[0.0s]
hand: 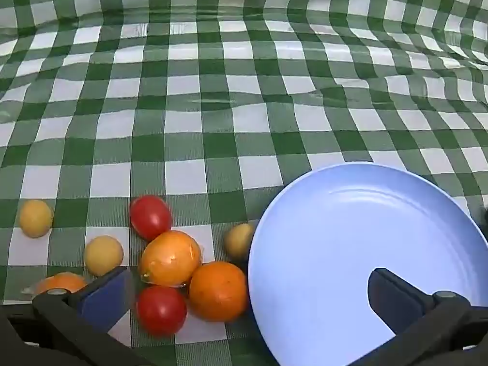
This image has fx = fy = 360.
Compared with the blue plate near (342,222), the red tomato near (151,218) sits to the left in the photo.
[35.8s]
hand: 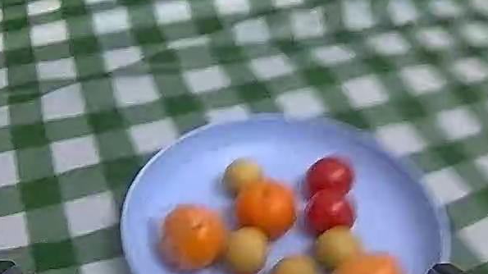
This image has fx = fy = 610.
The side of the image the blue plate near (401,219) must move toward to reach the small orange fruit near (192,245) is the left.
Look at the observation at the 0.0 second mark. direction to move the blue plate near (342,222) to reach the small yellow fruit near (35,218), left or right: left
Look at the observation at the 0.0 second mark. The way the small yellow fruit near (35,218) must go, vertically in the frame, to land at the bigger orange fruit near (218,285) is down.
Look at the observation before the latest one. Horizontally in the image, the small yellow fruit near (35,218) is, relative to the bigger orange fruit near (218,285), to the left.
